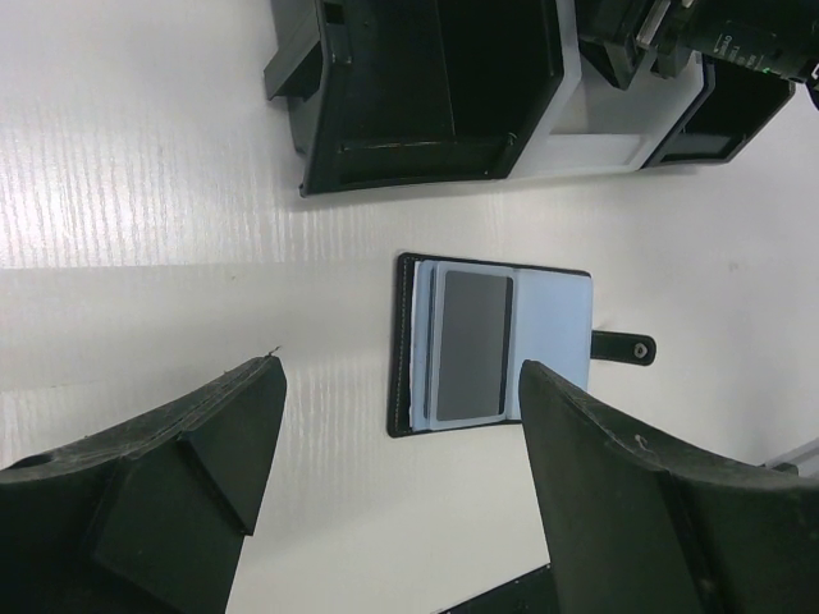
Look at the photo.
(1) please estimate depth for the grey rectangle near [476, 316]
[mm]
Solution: About 297 mm.
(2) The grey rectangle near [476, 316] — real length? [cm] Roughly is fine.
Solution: close to 9 cm
